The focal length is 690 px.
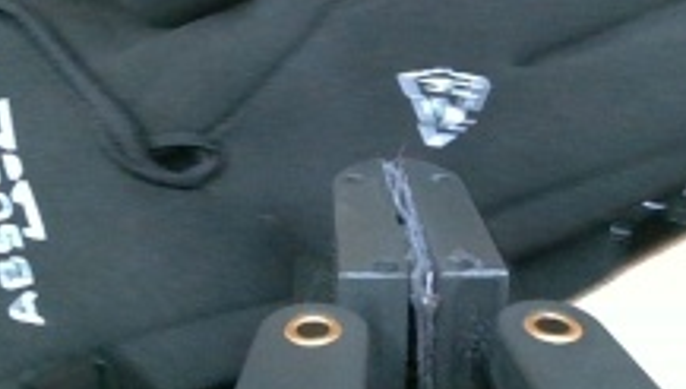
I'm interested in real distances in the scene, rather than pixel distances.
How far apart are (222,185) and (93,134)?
0.091 feet

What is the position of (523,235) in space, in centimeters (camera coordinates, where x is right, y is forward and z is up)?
(3.1, 11.8, -0.7)

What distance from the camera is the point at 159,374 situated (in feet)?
0.327

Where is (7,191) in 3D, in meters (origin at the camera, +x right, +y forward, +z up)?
(-0.057, 0.116, 0.001)

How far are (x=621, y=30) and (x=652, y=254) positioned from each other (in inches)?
1.83

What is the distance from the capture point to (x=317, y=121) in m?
0.121

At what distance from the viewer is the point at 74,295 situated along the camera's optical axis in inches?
4.26

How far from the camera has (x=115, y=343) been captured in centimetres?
10.2

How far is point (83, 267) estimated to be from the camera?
4.48 inches

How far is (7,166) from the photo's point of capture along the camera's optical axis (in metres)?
0.118

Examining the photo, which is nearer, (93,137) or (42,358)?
(42,358)

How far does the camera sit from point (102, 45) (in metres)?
0.135

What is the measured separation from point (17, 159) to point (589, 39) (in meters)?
0.111

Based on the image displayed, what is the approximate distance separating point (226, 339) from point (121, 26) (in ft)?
0.234

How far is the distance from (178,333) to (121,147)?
0.038m

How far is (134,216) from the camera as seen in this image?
11.9 centimetres

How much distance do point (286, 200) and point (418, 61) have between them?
1.44 inches

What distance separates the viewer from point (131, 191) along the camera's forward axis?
0.397ft

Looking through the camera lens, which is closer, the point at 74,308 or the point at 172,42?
the point at 74,308

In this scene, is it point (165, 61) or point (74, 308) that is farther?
point (165, 61)

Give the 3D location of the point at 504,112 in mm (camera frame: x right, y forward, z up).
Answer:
(29, 124, 15)
